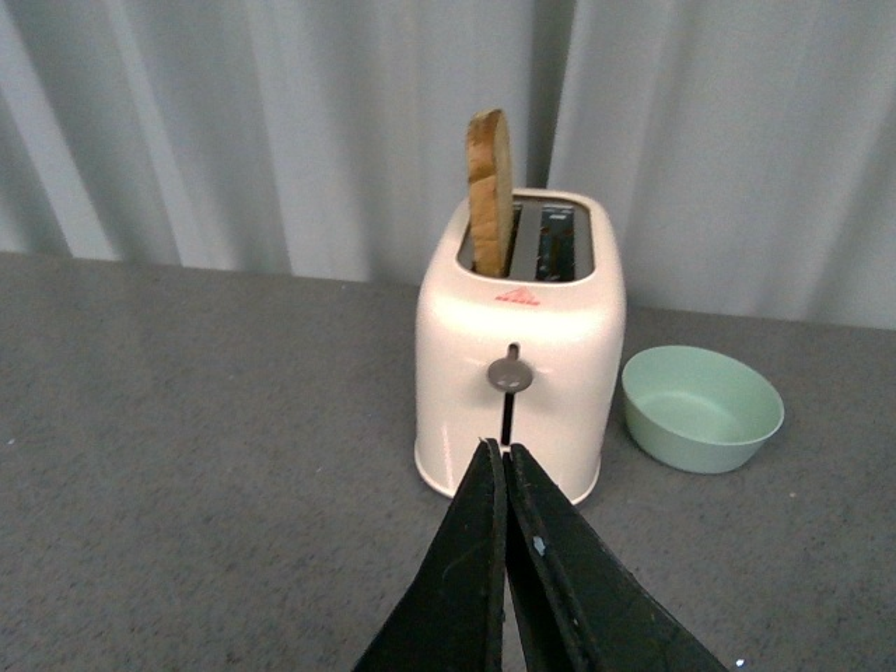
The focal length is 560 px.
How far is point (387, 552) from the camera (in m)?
0.36
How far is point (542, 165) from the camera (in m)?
0.57
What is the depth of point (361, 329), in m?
0.60
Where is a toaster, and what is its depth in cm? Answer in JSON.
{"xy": [521, 349], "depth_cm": 30.0}
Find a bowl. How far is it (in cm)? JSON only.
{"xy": [702, 412], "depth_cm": 48.4}
